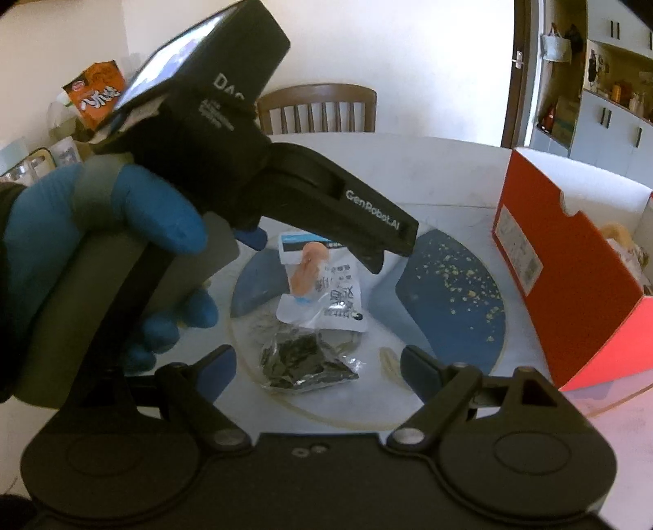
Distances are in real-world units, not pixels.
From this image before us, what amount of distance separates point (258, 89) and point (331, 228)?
7.1 cm

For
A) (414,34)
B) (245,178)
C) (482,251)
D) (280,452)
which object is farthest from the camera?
(414,34)

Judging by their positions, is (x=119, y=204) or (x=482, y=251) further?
(x=482, y=251)

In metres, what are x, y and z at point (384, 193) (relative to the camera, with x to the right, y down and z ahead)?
(0.084, -0.112, 0.381)

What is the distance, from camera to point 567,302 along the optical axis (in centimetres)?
16.9

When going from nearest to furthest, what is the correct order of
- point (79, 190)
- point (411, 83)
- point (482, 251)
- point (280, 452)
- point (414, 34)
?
point (280, 452)
point (79, 190)
point (482, 251)
point (414, 34)
point (411, 83)

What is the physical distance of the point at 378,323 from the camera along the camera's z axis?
0.234 metres

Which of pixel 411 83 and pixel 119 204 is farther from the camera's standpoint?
pixel 411 83

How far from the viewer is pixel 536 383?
70 mm

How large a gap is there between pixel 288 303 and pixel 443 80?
1.214 meters

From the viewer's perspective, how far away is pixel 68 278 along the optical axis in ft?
0.277

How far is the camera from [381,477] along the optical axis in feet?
0.150

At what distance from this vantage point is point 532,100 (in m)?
1.983

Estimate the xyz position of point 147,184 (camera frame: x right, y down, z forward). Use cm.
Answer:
(-5.7, -3.1, 8.6)

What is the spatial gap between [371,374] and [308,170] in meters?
0.144

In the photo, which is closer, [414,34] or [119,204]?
[119,204]

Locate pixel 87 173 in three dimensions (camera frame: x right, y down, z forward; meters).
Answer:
(-0.080, -0.036, 0.077)

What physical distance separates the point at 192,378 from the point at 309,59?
1228 mm

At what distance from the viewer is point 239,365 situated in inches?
8.33

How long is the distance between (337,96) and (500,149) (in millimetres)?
695

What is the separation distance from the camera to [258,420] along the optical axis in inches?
7.10

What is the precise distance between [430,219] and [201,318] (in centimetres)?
28.8

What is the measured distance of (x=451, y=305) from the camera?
0.241 meters
